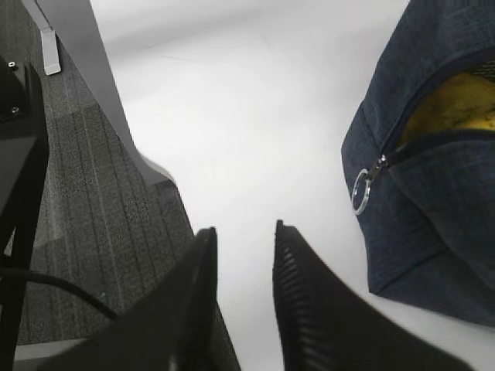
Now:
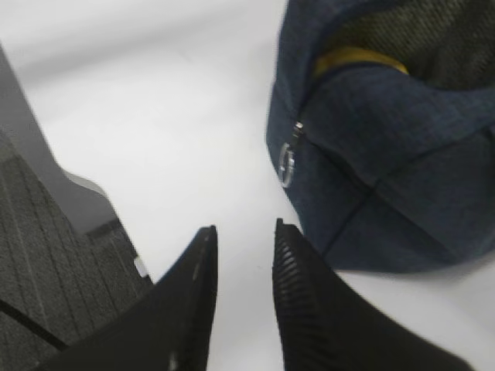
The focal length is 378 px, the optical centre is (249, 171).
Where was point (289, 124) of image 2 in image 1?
[372, 151]
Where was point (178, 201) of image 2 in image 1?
[245, 200]
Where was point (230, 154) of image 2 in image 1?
[301, 156]
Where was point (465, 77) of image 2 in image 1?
out of view
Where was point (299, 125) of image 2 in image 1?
[383, 158]
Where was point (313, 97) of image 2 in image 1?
[408, 156]
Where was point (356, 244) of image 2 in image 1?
[425, 287]
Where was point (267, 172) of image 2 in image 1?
[339, 182]
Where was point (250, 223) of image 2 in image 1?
[314, 235]
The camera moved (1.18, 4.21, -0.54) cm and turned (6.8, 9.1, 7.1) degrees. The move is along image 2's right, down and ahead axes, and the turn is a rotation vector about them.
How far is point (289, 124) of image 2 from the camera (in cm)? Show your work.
Match in image 1: (372, 151)
Lens distortion: small
Without the rotation = (372, 151) rotated by (-6.8, -9.1, -7.1) degrees = (308, 185)
Parallax in y = 185 - 124 = 61 px
Pixels from centre = 185 - 171 = 14 px
Depth = (focal length * move down - pixels from centre * move ahead) / parallax = (378 * 4.21 - 14 * (-0.54)) / 61 = (1591.38 - (-7.56)) / 61 = 1598.94 / 61 = 26.2 cm
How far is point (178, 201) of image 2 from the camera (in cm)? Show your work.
Match in image 1: (245, 200)
Lens distortion: small
Without the rotation = (245, 200) rotated by (-6.8, -9.1, -7.1) degrees = (190, 251)
Parallax in y = 251 - 201 = 50 px
Pixels from centre = 251 - 171 = 80 px
Depth = (focal length * move down - pixels from centre * move ahead) / parallax = (378 * 4.21 - 80 * (-0.54)) / 50 = (1591.38 - (-43.2)) / 50 = 1634.58 / 50 = 32.7 cm
